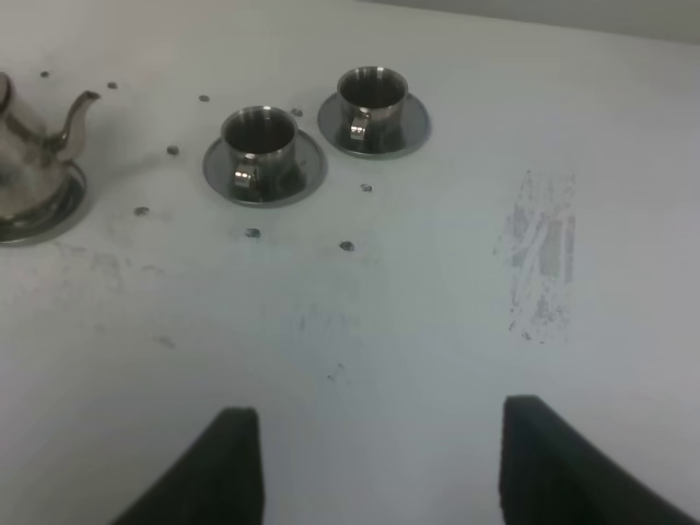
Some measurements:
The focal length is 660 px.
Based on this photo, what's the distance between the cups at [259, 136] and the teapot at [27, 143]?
Roughly 163 mm.

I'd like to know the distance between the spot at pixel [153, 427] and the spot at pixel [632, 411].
Roughly 279 mm in a straight line.

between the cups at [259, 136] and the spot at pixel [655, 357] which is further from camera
The cups at [259, 136], I'd say.

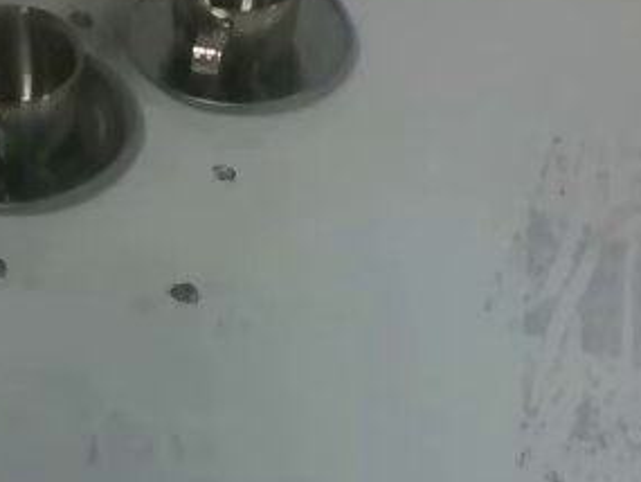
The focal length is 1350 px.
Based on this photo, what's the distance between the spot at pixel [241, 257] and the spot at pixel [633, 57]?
Roughly 199 mm.

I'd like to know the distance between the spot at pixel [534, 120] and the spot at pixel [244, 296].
Roughly 149 mm in a straight line.

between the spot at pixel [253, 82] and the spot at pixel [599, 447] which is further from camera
The spot at pixel [253, 82], I'd say.

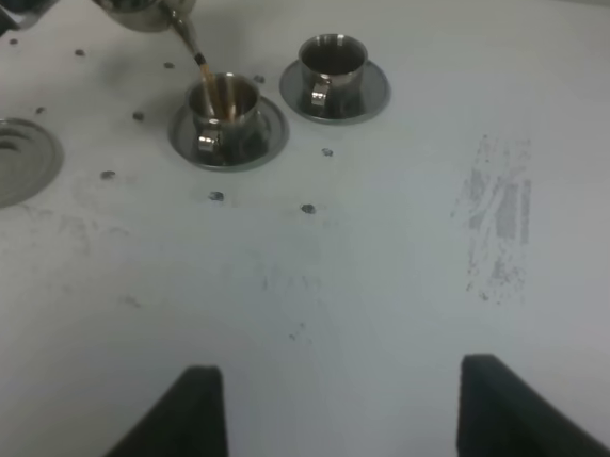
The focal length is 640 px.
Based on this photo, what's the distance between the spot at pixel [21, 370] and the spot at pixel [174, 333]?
Roughly 91 mm.

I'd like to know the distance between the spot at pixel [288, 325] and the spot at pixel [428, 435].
Roughly 107 mm in a straight line.

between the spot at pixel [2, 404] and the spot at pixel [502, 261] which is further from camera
The spot at pixel [502, 261], I'd say.

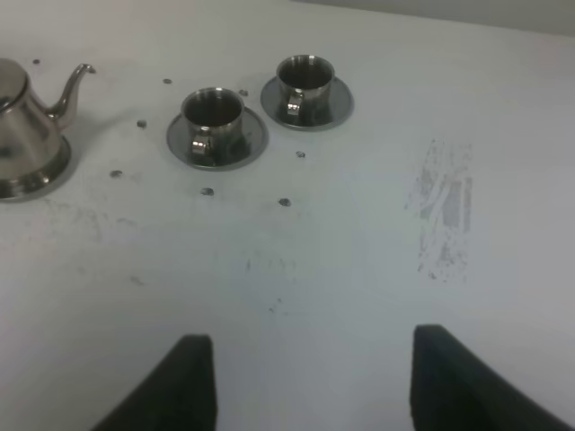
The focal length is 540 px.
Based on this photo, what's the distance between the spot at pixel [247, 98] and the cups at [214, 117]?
Roughly 70 mm.

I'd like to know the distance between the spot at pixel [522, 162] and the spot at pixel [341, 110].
Roughly 178 mm in a straight line.

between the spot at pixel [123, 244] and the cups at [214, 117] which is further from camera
The cups at [214, 117], I'd say.

